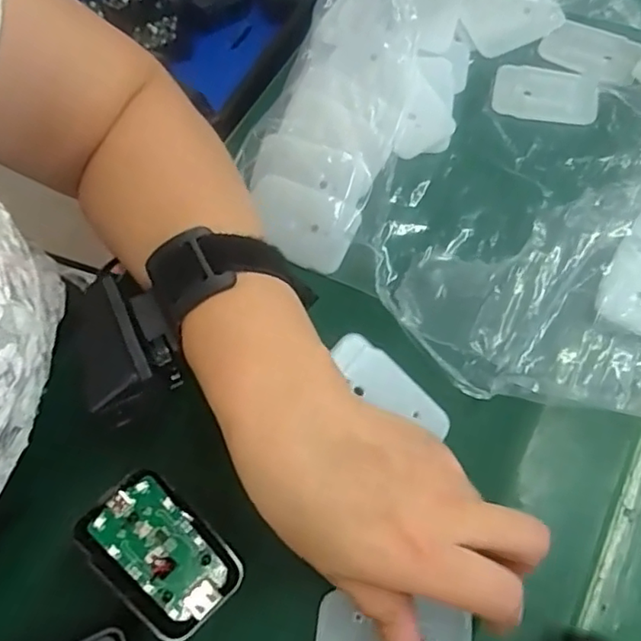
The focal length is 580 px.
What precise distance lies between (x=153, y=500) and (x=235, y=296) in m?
0.10

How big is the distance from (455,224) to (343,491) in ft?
0.63

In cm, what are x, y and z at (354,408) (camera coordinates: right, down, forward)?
(1.5, 3.6, 23.5)

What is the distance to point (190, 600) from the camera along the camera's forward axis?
27.0 cm

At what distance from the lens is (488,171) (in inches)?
13.89

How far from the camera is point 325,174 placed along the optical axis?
0.34m

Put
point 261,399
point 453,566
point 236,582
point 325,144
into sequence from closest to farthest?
point 453,566, point 261,399, point 236,582, point 325,144

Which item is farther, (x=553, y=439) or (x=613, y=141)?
(x=613, y=141)

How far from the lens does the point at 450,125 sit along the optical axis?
35.7 centimetres

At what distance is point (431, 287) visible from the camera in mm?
329

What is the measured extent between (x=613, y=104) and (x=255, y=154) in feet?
0.77

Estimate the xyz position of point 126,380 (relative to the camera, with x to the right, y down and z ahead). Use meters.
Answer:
(-0.076, 0.024, 0.250)

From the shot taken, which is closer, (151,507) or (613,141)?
(151,507)

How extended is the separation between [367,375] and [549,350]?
10.3 centimetres

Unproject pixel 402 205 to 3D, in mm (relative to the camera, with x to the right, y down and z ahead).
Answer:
(51, -71, 350)

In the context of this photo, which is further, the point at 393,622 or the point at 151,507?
the point at 151,507

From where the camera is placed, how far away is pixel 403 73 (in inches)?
13.53

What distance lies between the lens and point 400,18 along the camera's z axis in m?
0.33

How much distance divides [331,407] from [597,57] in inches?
12.34

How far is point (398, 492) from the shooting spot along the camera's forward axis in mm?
215

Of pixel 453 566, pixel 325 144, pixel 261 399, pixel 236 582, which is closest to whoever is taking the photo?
pixel 453 566

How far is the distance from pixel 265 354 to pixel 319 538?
0.07 m

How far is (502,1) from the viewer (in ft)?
1.25
